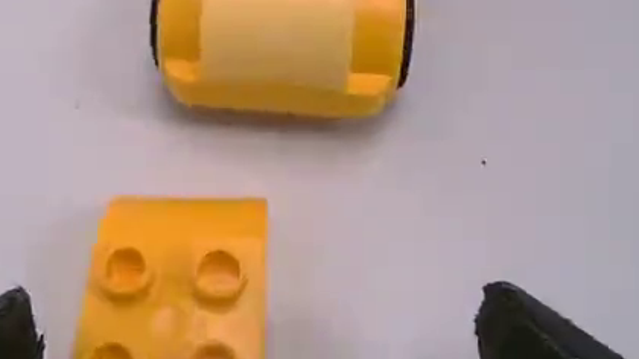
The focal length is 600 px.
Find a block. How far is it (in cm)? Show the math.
Location: (163, 326)
Edge pixels: (78, 329), (265, 331)
Size in the image = sqrt((265 - 78)^2 + (331 - 329)^2) = 187 px
Physical size: about 3.1 cm
Distance from the camera = focal length * physical size / size in the image = 600 * 3.1 / 187 = 9.9 cm
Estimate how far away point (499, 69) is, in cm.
16.0
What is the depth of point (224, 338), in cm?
9.7
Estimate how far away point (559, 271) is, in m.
0.13
